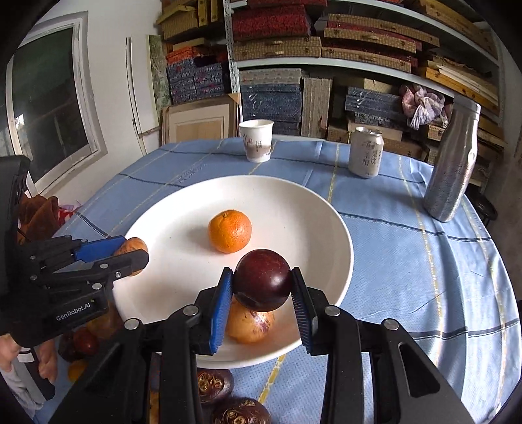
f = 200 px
Operator: Someone ordered these by distance from the lens, farthest first: the large orange seen at [231, 227], then the paper cup seen at [256, 131]. Is that wrong or correct?
Robot: Wrong
Operator: Lowering the maximum range of a depth filter until one of the paper cup seen at [256, 131] or the large orange seen at [231, 227] is dropped, which goes first?
Robot: The paper cup
